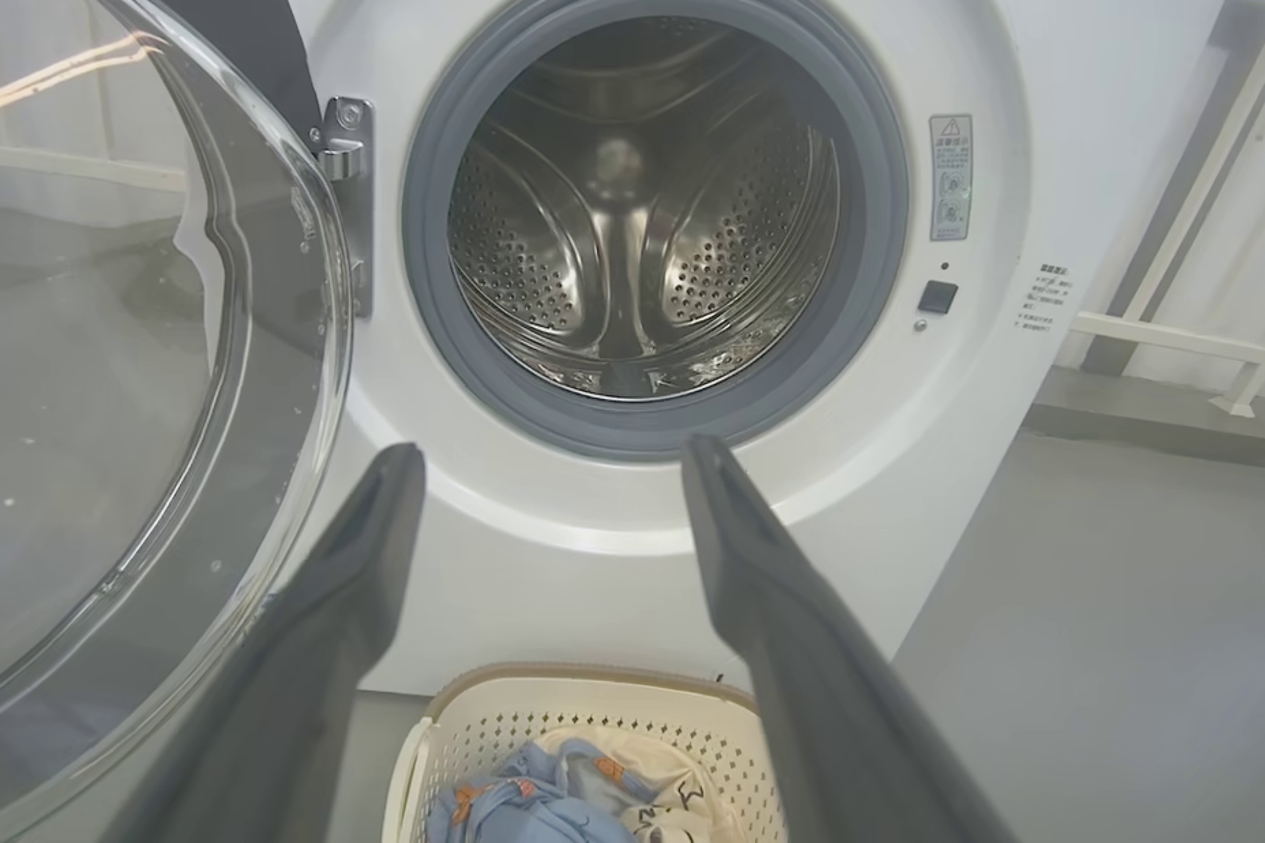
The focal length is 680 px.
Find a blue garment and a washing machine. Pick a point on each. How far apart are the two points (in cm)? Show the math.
Blue garment: at (555, 797), depth ≈ 45.4 cm
Washing machine: at (586, 268), depth ≈ 48.1 cm
Difference across the image ≈ 36.1 cm
Depth difference = 48.1 − 45.4 = 2.7 cm
Straight-line distance = √(difference across the image² + depth difference²) = √(36.1² + 2.7²) = 36.2 cm
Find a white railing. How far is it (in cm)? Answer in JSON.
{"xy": [1264, 350], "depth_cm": 133.2}
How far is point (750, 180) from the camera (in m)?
0.439
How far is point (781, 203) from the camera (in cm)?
44.1
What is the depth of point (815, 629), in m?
0.075
